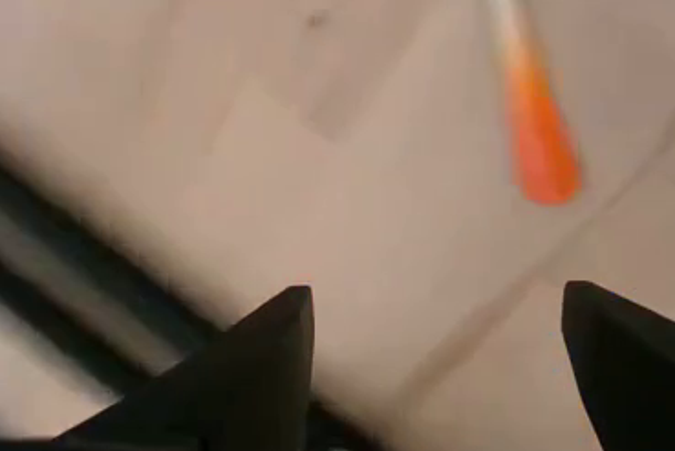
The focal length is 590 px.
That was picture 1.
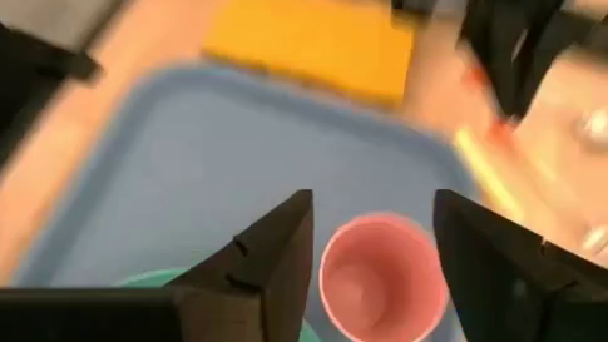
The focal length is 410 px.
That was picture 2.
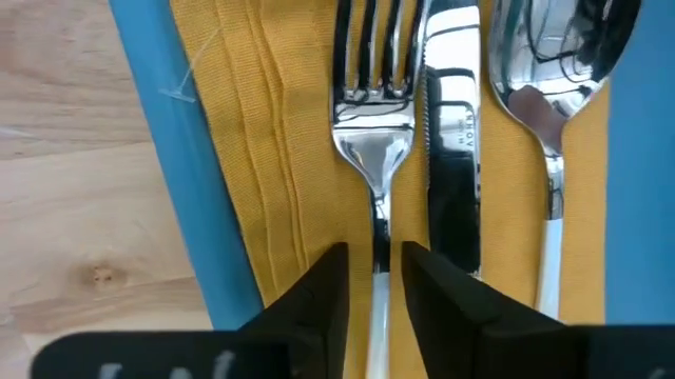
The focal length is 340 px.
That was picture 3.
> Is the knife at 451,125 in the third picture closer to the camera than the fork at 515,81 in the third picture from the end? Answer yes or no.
yes
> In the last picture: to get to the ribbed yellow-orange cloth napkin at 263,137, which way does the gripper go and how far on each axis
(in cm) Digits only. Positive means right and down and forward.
(-3.2, -3.7, 0.1)
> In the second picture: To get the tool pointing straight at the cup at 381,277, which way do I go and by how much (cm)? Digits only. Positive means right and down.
(3.2, 18.4)
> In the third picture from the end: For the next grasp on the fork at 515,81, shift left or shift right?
right
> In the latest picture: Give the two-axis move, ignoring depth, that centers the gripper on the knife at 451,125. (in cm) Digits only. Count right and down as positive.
(2.2, -4.0)
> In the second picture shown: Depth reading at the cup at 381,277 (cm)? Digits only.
35.4
